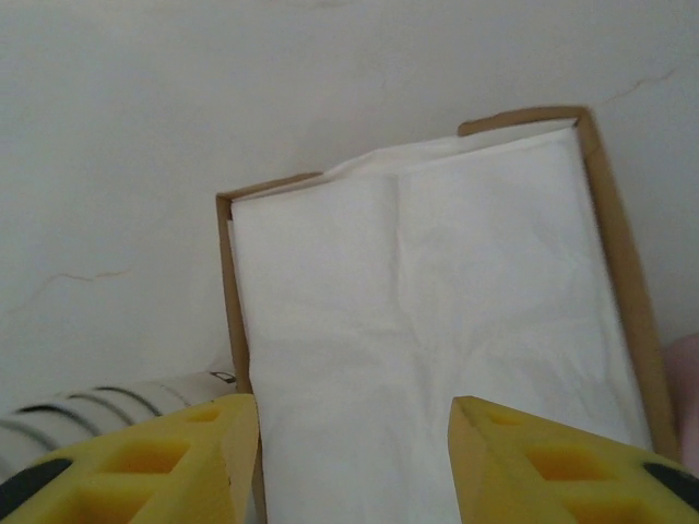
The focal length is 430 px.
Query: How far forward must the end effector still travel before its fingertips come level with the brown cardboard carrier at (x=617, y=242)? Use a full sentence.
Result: Along the gripper's pointing direction, the brown cardboard carrier at (x=617, y=242) lies ahead of the fingertips by 12.8 cm.
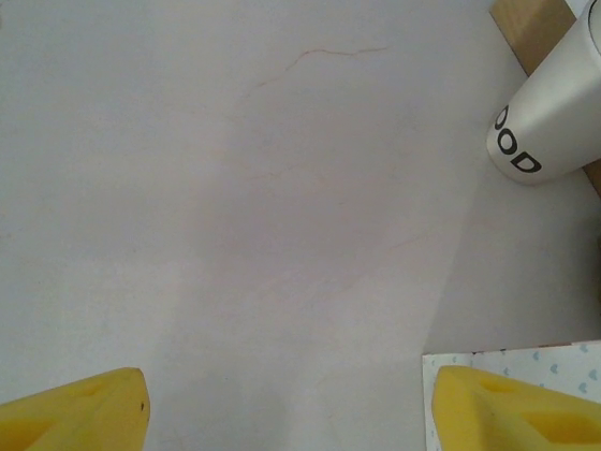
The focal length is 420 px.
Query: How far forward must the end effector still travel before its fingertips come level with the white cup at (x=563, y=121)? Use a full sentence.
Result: Along the gripper's pointing direction, the white cup at (x=563, y=121) lies ahead of the fingertips by 18.9 cm.
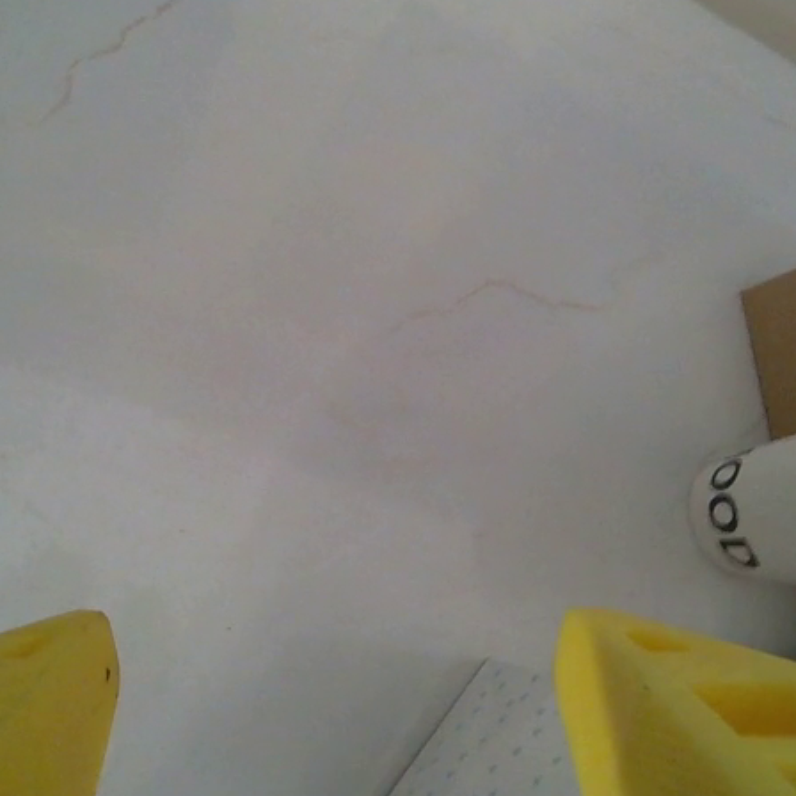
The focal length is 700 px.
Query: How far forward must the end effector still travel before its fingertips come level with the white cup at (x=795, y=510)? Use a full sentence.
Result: Along the gripper's pointing direction, the white cup at (x=795, y=510) lies ahead of the fingertips by 18.7 cm.
